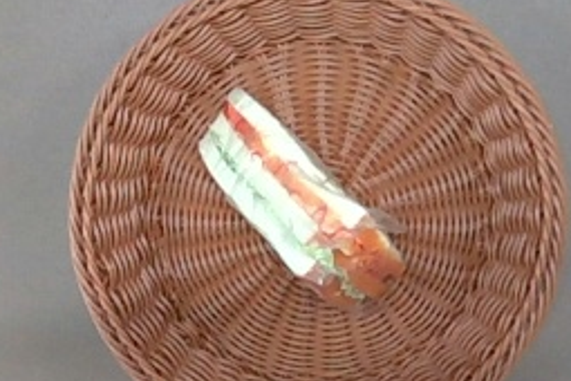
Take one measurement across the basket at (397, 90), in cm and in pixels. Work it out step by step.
Actual size ≈ 29.2 cm
Edges: (70, 211), (565, 211)
Size in pixels = 565 − 70 = 495 px
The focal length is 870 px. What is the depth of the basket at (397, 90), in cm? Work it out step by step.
Depth = focal length × actual size / size in pixels = 870 × 29.2 / 495 = 51.3 cm
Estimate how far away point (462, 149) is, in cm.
54.1
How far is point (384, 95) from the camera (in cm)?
53.7
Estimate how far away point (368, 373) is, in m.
0.577
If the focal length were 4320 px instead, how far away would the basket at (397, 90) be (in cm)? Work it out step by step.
Depth = focal length × actual size / size in pixels = 4320 × 29.2 / 495 = 254.8 cm
